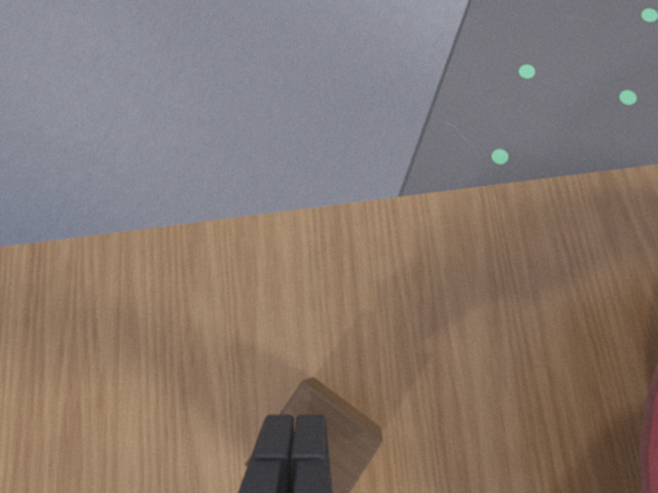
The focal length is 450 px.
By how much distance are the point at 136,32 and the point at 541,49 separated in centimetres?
140.0

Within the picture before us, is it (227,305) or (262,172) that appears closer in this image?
(227,305)

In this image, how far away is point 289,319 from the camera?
20.6 cm

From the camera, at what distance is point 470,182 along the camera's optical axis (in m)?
0.214

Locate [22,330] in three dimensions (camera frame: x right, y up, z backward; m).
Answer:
(-0.146, -0.040, -0.216)

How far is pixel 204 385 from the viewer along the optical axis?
20.2 centimetres

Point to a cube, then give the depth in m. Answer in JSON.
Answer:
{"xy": [341, 428], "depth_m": 0.160}

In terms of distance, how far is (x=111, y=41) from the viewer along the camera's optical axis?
1.335m

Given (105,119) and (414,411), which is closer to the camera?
(414,411)

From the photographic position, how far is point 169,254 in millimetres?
219

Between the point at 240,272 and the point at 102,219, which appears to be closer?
the point at 240,272

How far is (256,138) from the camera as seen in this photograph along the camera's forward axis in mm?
1217

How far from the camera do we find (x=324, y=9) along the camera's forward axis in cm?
129.4

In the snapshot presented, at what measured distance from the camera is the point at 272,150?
1204 millimetres

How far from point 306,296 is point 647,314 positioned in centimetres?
14.6

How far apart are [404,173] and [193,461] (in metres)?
1.031

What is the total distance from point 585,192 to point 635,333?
0.065 metres

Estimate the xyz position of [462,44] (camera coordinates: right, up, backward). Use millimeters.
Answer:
(68, 103, -232)
